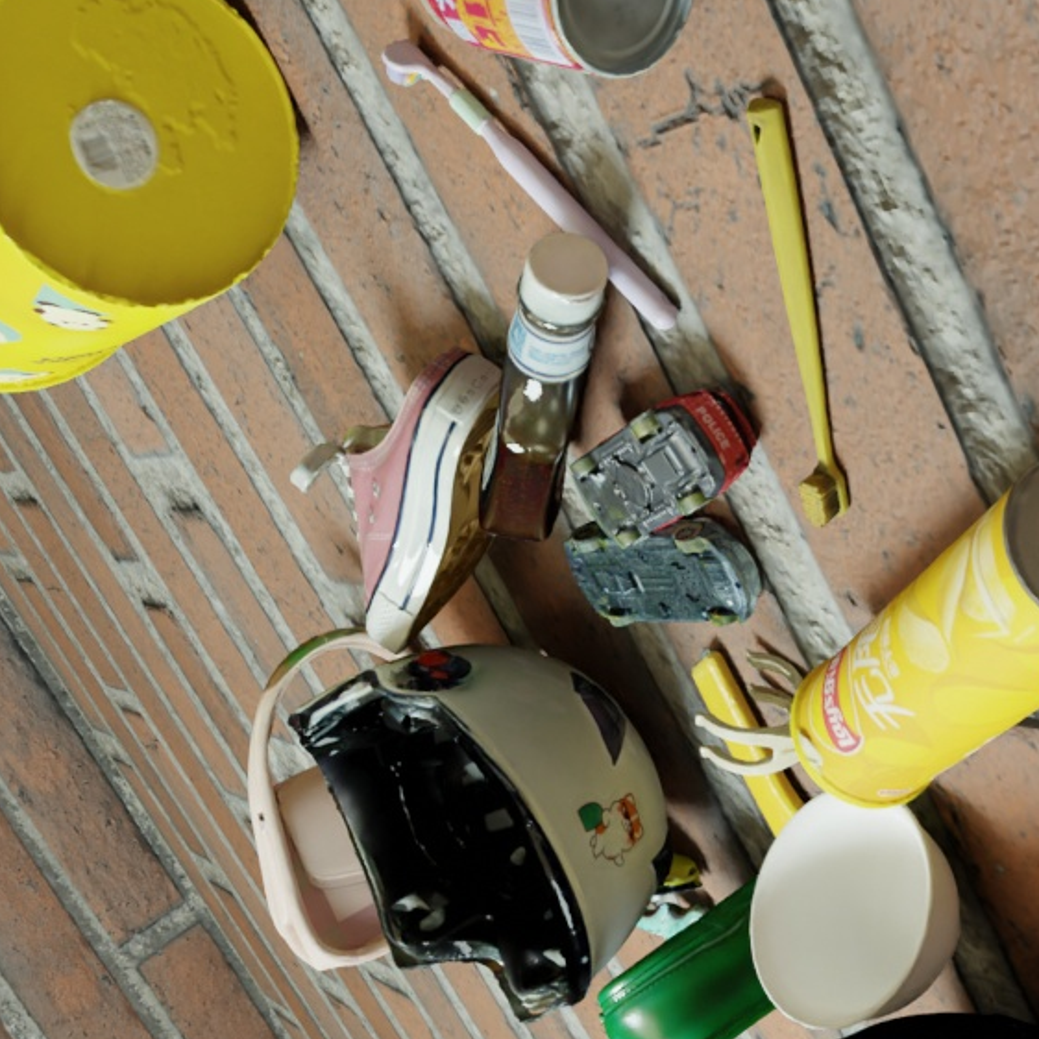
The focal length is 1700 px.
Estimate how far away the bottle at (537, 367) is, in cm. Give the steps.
Opposite edges: (574, 234), (506, 539)
Actual size parallel to the image plane: about 14.7 cm
Size in the image = sqrt((574 - 506)^2 + (539 - 234)^2) = 312 px
Distance = focal length * actual size / size in the image = 1700 * 14.7 / 312 = 80.1 cm
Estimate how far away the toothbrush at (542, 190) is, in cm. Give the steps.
Opposite edges: (388, 46), (676, 319)
Actual size parallel to the image plane: about 17.8 cm
Size in the image = sqrt((676 - 388)^2 + (319 - 46)^2) = 397 px
Distance = focal length * actual size / size in the image = 1700 * 17.8 / 397 = 76.2 cm
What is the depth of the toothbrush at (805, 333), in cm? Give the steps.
Opposite edges: (767, 95), (829, 523)
Actual size parallel to the image plane: about 17.1 cm
Size in the image = sqrt((829 - 767)^2 + (523 - 95)^2) = 432 px
Distance = focal length * actual size / size in the image = 1700 * 17.1 / 432 = 67.3 cm
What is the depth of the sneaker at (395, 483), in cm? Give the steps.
Opposite edges: (478, 354), (391, 651)
Actual size parallel to the image plane: about 17.6 cm
Size in the image = sqrt((478 - 391)^2 + (651 - 354)^2) = 309 px
Distance = focal length * actual size / size in the image = 1700 * 17.6 / 309 = 96.8 cm
